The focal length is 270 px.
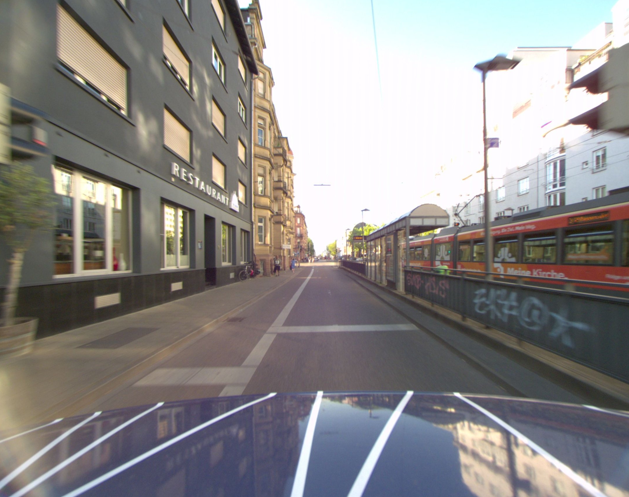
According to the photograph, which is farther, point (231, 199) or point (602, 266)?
point (231, 199)

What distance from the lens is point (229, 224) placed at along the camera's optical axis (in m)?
14.9

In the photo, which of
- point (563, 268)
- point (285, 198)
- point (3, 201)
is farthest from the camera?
point (285, 198)

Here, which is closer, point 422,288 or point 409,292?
point 422,288

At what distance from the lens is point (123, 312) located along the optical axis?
6.67 meters

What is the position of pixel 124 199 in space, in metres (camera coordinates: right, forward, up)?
(-5.12, 7.35, 1.30)

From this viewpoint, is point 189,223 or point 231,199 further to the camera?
point 231,199

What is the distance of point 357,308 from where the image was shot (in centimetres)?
874

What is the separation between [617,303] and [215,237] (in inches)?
564

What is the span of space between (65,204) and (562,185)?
30.9 metres

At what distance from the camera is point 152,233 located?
795 centimetres

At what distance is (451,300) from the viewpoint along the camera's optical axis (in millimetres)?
5216

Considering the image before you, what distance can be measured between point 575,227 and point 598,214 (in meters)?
0.75

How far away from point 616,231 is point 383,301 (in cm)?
663

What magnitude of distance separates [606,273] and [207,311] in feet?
37.7

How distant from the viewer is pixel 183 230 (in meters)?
10.7

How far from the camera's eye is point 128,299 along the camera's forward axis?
685cm

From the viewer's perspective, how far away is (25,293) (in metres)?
4.53

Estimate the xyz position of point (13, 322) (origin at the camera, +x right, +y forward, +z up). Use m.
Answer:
(-4.81, 4.31, -1.19)

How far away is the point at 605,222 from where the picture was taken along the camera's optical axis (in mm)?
7386

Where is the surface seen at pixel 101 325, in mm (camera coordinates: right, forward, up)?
(-4826, 6077, -1753)

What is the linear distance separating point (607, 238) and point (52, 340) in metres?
15.4

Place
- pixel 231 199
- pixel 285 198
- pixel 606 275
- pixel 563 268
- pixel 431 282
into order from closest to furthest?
pixel 431 282 → pixel 606 275 → pixel 563 268 → pixel 231 199 → pixel 285 198
